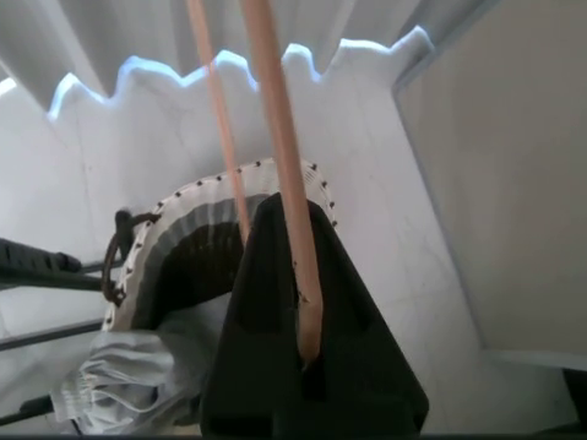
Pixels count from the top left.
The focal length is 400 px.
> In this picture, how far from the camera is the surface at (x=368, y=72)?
48.4 in from the camera.
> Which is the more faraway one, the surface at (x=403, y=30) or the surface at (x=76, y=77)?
My answer is the surface at (x=403, y=30).
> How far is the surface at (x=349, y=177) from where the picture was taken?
Around 45.5 in.
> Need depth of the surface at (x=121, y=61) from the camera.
I'd estimate 39.2 in.
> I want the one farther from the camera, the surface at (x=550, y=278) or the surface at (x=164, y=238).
The surface at (x=550, y=278) lies farther out.
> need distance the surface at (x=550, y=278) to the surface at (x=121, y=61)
They're about 45.0 in apart.
